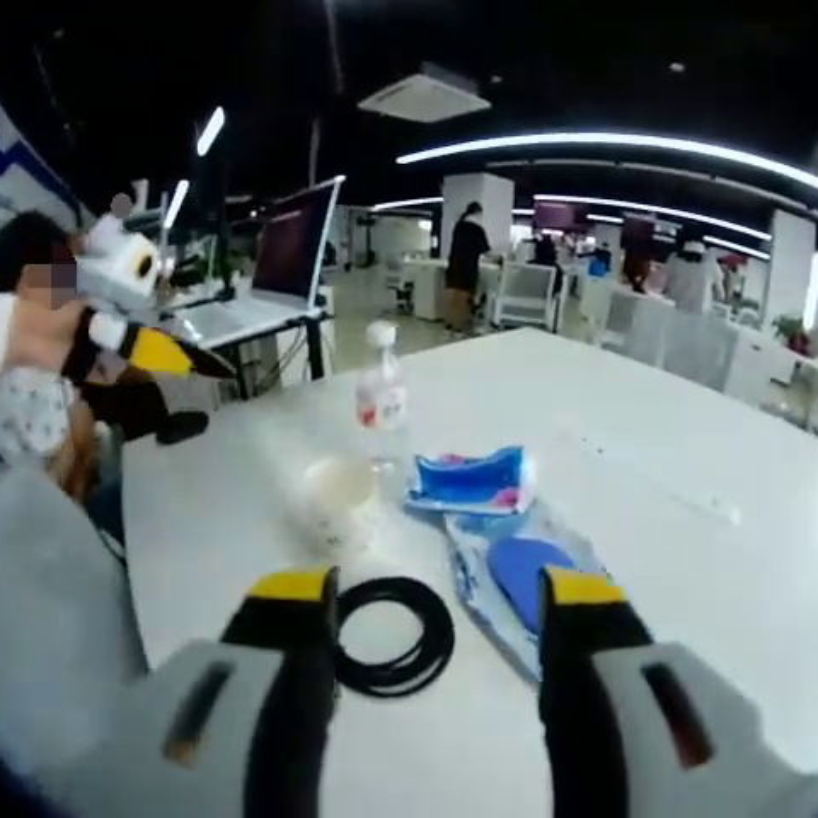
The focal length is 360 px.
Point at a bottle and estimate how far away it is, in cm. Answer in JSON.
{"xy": [379, 391], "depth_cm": 38.4}
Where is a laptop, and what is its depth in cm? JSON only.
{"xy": [282, 297], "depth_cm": 64.1}
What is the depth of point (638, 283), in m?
1.707
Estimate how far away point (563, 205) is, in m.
2.918
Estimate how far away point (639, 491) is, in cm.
40.2
